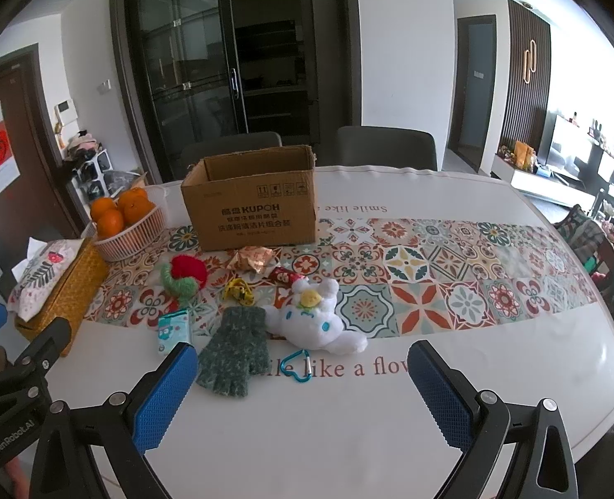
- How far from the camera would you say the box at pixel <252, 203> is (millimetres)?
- 428 millimetres.
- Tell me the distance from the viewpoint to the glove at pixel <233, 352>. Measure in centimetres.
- 30.0 centimetres.
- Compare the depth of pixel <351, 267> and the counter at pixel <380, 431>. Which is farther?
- Pixel <351, 267>.
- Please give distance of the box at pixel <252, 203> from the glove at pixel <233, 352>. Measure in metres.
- 0.247 metres.
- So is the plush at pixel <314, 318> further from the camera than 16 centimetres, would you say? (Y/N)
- Y.
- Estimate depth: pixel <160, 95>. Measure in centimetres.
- 135.3 centimetres.
